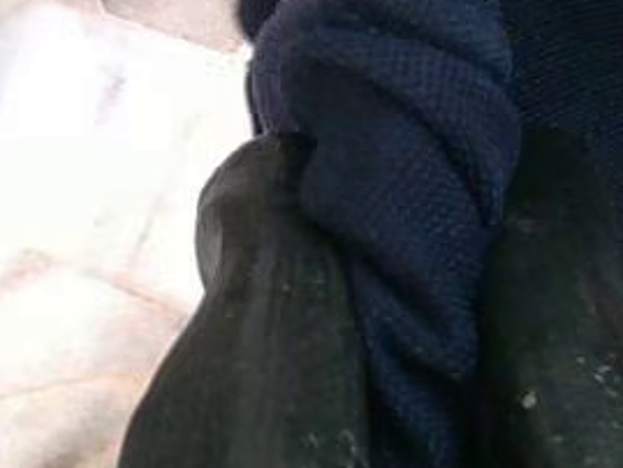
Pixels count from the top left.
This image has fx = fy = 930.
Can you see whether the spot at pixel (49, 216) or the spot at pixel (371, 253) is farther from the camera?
spot at pixel (49, 216)

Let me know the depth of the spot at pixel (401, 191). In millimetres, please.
66

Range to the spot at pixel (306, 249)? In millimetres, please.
66

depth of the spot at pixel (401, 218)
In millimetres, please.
65

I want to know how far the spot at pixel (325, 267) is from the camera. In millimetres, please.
65

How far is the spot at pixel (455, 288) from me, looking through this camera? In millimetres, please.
65

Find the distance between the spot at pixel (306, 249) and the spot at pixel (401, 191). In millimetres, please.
8

